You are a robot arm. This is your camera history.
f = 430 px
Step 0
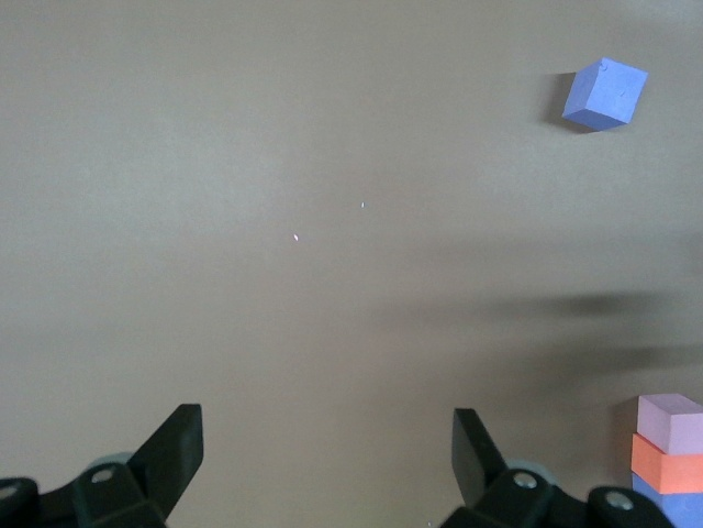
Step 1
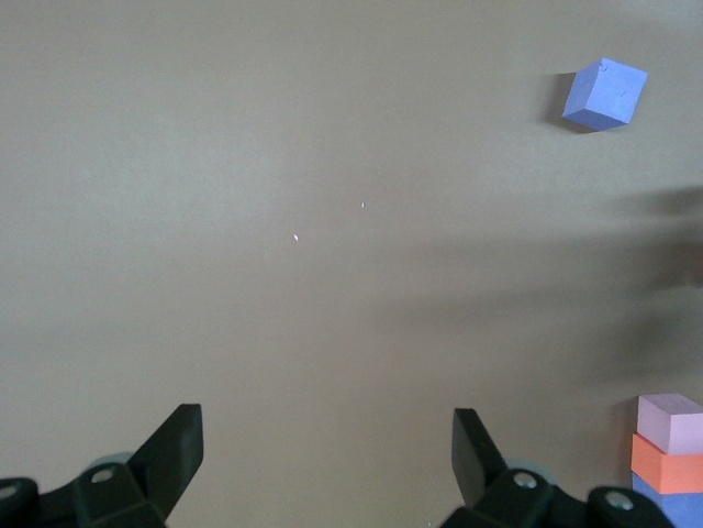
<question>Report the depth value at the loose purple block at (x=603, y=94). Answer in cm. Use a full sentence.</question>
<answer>The loose purple block at (x=603, y=94) has a depth from the camera of 51.0 cm.</answer>
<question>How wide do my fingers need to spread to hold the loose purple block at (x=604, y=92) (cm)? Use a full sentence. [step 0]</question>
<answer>The width across the loose purple block at (x=604, y=92) works out to 8.2 cm.</answer>
